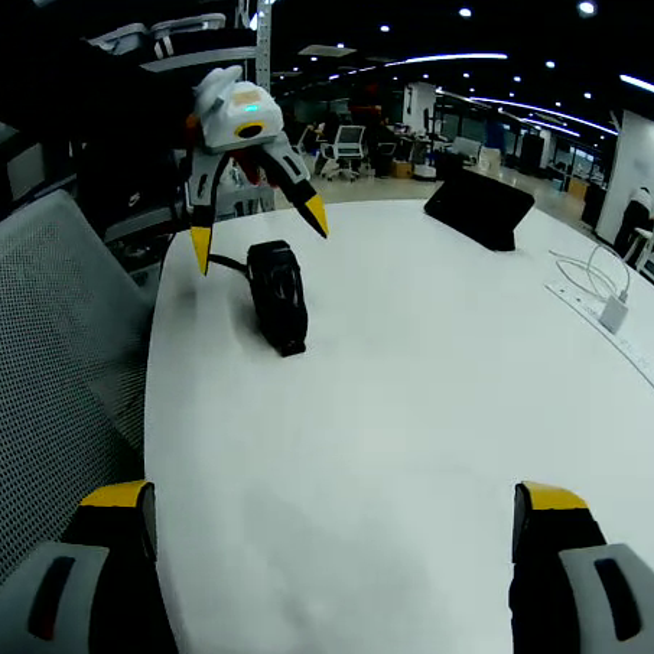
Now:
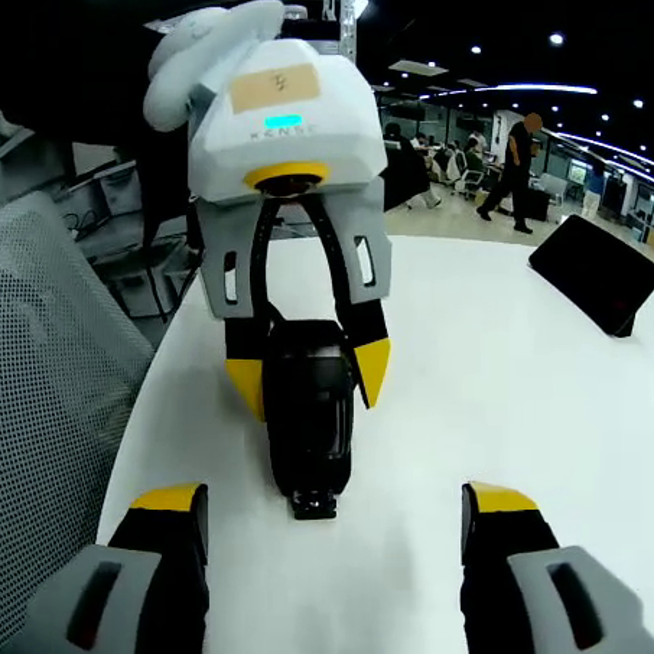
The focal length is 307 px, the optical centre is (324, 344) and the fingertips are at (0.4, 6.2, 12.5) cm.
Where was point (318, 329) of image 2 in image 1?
[276, 246]
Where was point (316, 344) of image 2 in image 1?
[273, 247]
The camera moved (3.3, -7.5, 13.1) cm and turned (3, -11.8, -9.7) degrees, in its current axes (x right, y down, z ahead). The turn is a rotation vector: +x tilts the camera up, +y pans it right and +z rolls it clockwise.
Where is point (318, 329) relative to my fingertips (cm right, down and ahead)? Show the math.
In image 1: (276, 246)
Lens distortion: too large to triangulate
Estimated depth ≈ 15.7 cm
Right of the camera = (x - centre x) × depth / focal length = (318 - 324) × 15.7 / 307 = -0.3 cm
Down from the camera = (y - centre y) × depth / focal length = (329 - 344) × 15.7 / 307 = -0.8 cm
From the fingertips = (right, down, depth) - fingertips = (-0.3, -0.8, 15.7) - (0.4, 6.2, 12.5) = (-0.7, -7.0, 3.2) cm
Would closing now pinch that exact spot? no
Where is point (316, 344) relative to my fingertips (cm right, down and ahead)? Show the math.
In image 1: (273, 247)
Lens distortion: too large to triangulate
Estimated depth ≈ 15.0 cm
Right of the camera = (x - centre x) × depth / focal length = (316 - 324) × 15.0 / 307 = -0.4 cm
Down from the camera = (y - centre y) × depth / focal length = (344 - 344) × 15.0 / 307 = 0.0 cm
From the fingertips = (right, down, depth) - fingertips = (-0.4, 0.0, 15.0) - (0.4, 6.2, 12.5) = (-0.8, -6.2, 2.5) cm
Would closing now pinch that exact spot? no
